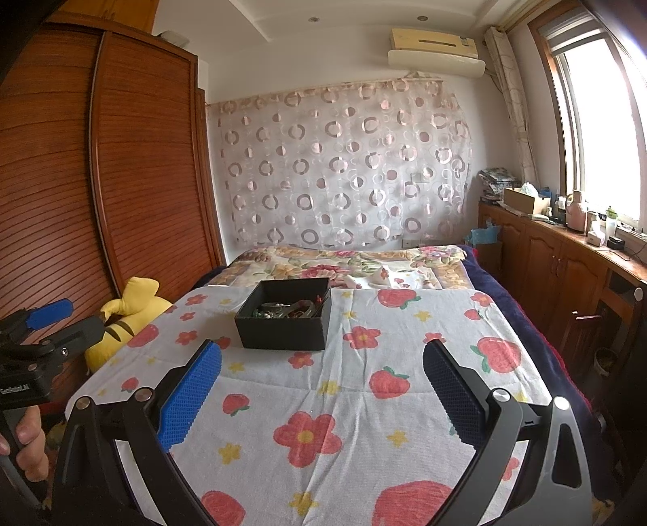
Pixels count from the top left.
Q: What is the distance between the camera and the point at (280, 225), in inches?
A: 88.8 inches.
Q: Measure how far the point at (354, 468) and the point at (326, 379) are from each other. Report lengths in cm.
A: 12.5 centimeters.
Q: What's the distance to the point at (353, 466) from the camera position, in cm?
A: 17.6 centimeters.
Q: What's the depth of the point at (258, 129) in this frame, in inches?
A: 75.8 inches.
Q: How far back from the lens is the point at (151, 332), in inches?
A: 15.8 inches.
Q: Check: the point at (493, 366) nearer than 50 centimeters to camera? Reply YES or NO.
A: YES.
